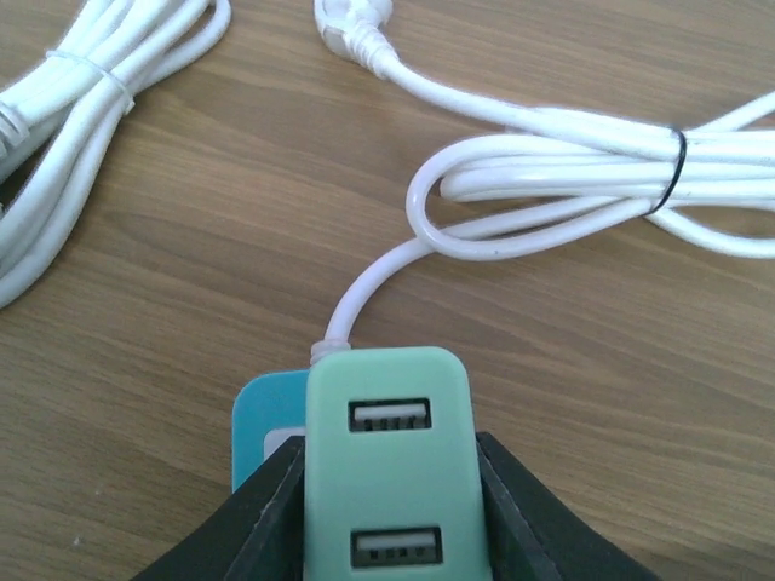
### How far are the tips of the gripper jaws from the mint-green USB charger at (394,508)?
Roughly 2.5 centimeters.

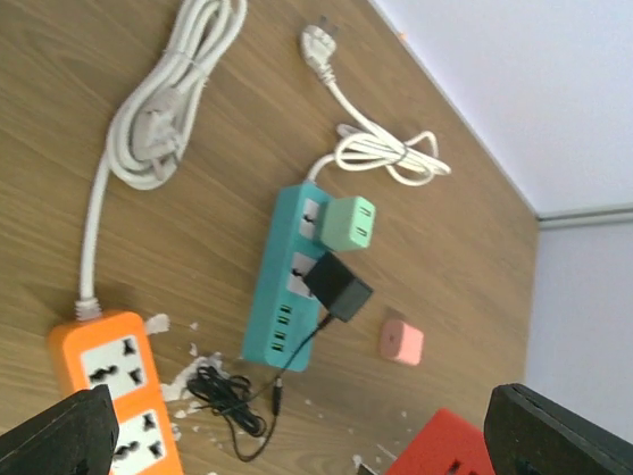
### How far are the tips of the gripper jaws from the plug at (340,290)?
Roughly 24.5 centimeters.

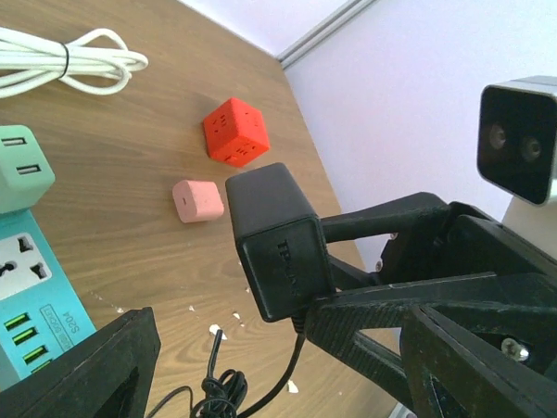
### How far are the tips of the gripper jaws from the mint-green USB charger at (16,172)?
Roughly 18.2 centimeters.

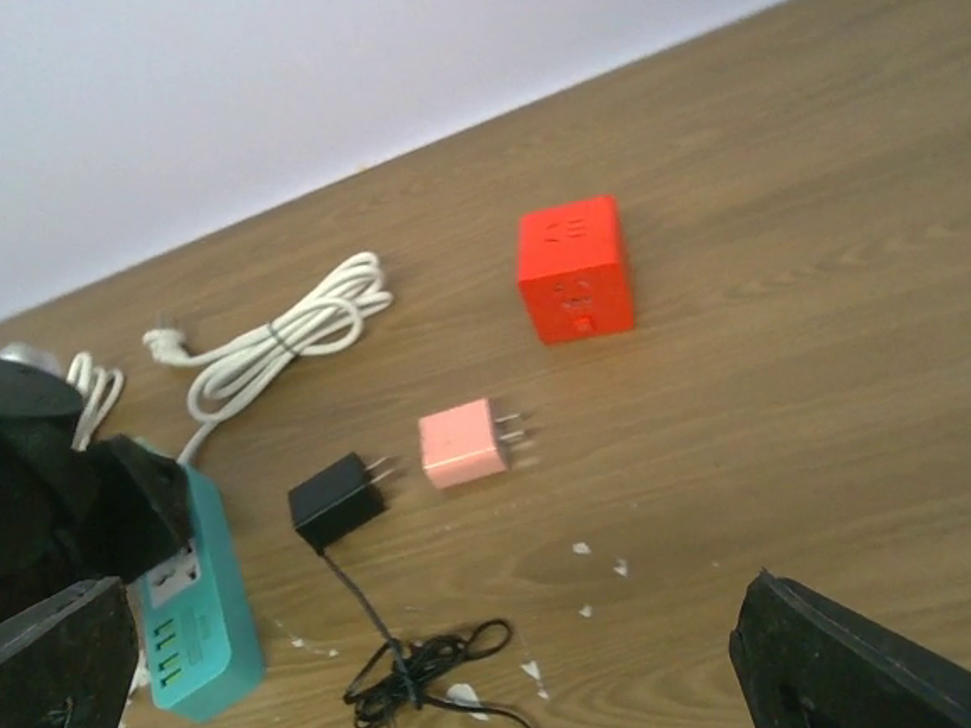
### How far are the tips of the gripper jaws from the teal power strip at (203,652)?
Roughly 29.6 centimeters.

